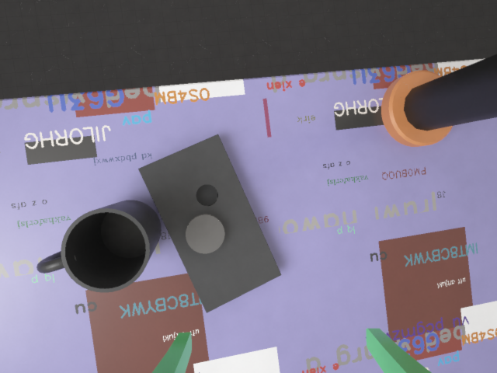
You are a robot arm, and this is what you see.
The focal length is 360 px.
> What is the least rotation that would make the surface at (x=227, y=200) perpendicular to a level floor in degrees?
90
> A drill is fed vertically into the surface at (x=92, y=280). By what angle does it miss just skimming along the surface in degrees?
0
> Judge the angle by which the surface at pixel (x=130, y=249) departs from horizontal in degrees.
0
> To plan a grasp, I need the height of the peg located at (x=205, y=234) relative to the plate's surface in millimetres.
9
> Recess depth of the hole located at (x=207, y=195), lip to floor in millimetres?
11
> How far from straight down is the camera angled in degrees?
9
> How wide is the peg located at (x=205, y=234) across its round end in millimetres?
41
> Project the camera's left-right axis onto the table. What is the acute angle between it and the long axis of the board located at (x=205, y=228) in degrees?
66
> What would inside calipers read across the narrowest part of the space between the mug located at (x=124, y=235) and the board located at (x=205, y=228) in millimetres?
4
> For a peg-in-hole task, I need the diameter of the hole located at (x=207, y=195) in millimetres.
24
